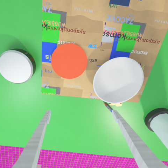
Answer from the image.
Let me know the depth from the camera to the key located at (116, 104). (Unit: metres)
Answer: 0.390 m
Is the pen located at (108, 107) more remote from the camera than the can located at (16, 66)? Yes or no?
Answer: Yes
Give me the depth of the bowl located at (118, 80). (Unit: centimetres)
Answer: 35.4 cm
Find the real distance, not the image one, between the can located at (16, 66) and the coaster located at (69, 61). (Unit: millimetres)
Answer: 129 mm
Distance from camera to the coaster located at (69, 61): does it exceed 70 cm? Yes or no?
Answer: No
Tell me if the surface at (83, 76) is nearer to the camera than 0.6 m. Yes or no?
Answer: Yes
